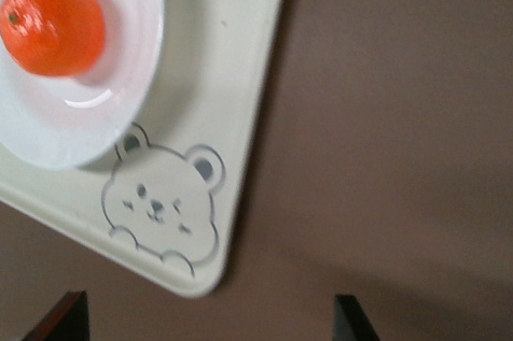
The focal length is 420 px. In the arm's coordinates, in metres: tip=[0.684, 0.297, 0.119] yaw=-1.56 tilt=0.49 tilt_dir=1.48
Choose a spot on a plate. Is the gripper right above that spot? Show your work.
Plate: at (126, 22)
Spot straight below the gripper: (314, 230)
Offset right in the image ≈ -0.151 m
Offset up in the image ≈ 0.152 m
Image right, in the arm's axes = (cos(yaw), sin(yaw)) = (cos(-1.56), sin(-1.56)) = (0.011, -1.000)
Image up, in the arm's axes = (-sin(yaw), cos(yaw)) = (1.000, 0.011)
Move = offset right × image right + offset up × image up = -0.151 × (0.011, -1.000) + 0.152 × (1.000, 0.011) = (0.150, 0.153) m
New position = tip + move = (0.684, 0.297) + (0.150, 0.153) = (0.834, 0.450) m
Length of the move = √(0.150² + 0.153²) = 0.214 m
Lined up (within 0.02 m)? 0.214 ≥ 0.02, so no
